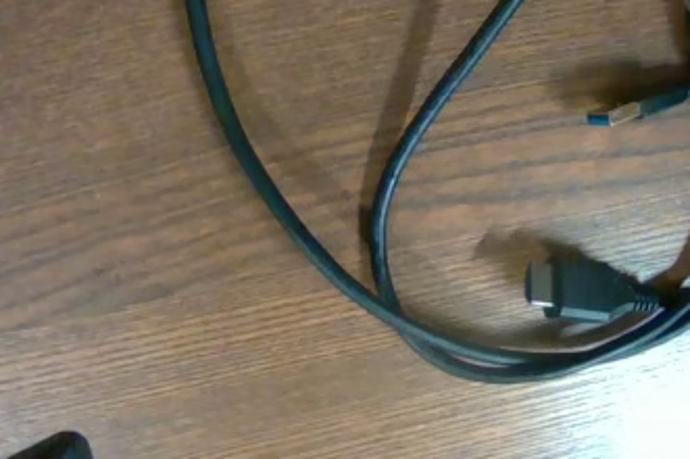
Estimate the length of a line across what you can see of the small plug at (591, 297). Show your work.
Actual size ≈ 2.0 cm
Edge pixels: (589, 319), (597, 261)
Apparent size = sqrt((597 - 589)^2 + (319 - 261)^2) = 59 px
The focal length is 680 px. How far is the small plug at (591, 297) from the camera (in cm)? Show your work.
Depth = focal length * actual size / apparent size = 680 * 2.0 / 59 = 23.1 cm
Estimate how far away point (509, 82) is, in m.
0.221
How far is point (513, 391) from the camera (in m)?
0.240
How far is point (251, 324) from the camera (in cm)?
21.8
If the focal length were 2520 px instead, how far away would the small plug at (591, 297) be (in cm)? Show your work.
Depth = focal length * actual size / apparent size = 2520 * 2.0 / 59 = 85.4 cm
